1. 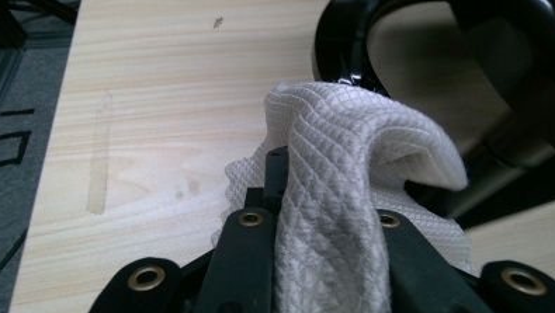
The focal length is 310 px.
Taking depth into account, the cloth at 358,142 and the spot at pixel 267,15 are 0.22 metres apart.
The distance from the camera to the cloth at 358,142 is 0.08 metres.
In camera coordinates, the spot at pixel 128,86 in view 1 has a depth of 0.21 metres.
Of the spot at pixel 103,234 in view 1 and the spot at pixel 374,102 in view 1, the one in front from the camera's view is the spot at pixel 374,102 in view 1.
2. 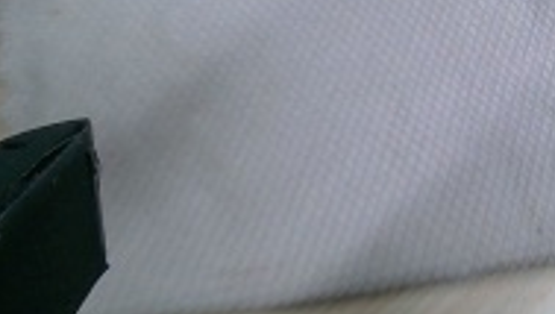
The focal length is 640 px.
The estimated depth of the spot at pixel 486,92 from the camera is 0.18 metres.
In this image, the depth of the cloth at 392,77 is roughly 0.19 metres.
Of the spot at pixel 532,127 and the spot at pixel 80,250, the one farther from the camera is the spot at pixel 532,127.
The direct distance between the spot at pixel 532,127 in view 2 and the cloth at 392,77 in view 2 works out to 0.04 metres.
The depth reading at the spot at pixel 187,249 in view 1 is 0.15 metres.
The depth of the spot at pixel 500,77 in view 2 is 0.19 metres.
